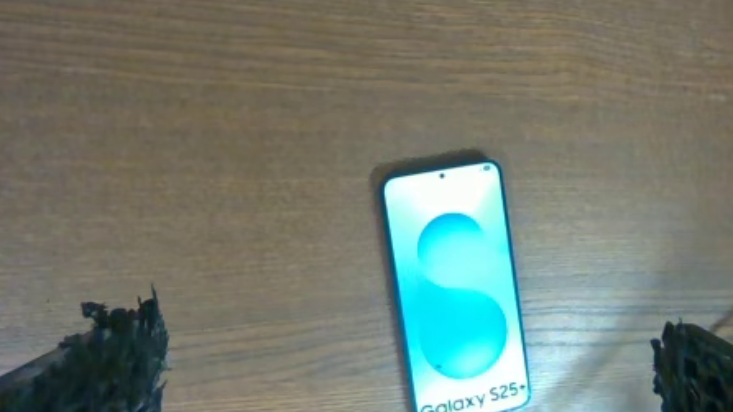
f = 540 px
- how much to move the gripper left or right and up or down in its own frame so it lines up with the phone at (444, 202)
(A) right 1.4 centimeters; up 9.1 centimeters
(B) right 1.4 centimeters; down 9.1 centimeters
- B
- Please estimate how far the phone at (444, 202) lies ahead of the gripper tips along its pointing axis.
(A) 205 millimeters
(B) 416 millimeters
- A
